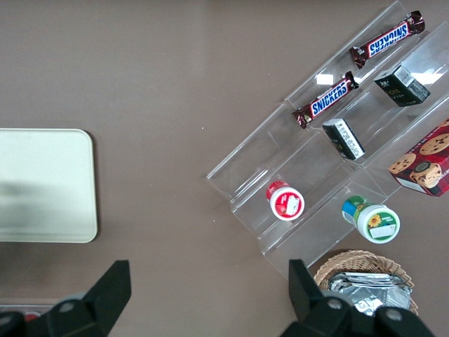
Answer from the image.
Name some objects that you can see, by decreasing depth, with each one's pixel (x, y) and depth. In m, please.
wicker basket: [360, 261], 0.618 m
clear plastic organizer: [278, 148], 0.599 m
chocolate bar: [305, 114], 0.513 m
small black box: [338, 131], 0.430 m
white tub with sunflower: [377, 223], 0.375 m

